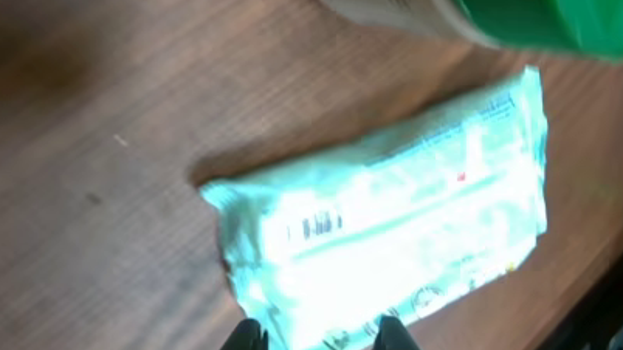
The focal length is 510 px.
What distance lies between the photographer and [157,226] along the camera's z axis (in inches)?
5.86

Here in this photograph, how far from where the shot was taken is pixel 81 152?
13.1 centimetres

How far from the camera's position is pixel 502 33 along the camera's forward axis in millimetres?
100

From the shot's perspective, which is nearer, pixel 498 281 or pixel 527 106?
pixel 527 106

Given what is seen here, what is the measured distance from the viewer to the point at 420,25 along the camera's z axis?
119 mm

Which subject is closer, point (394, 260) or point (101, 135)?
point (101, 135)

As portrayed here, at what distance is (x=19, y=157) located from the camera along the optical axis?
0.124m

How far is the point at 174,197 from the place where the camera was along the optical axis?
148mm

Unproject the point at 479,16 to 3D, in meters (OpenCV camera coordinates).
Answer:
(0.033, -0.031, 0.099)

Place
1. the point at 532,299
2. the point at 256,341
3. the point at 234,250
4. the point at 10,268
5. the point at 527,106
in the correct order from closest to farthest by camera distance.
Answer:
the point at 256,341, the point at 10,268, the point at 234,250, the point at 527,106, the point at 532,299

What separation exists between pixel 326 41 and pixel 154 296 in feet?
0.313

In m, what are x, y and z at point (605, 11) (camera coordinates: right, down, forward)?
(0.051, -0.029, 0.087)

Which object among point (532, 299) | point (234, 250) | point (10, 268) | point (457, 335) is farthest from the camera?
point (532, 299)

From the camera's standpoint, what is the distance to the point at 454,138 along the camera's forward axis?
0.169m

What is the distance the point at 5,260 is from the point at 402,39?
0.136m

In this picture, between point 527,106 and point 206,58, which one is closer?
point 206,58

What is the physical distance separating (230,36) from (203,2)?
1.2 centimetres

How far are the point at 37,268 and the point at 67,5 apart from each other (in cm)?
7.0

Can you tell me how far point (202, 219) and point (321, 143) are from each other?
0.046 meters

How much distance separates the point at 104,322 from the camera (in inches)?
5.94

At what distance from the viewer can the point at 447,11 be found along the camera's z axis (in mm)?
105

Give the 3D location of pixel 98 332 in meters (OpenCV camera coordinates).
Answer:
(-0.064, 0.047, 0.151)

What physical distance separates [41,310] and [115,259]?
0.024 m
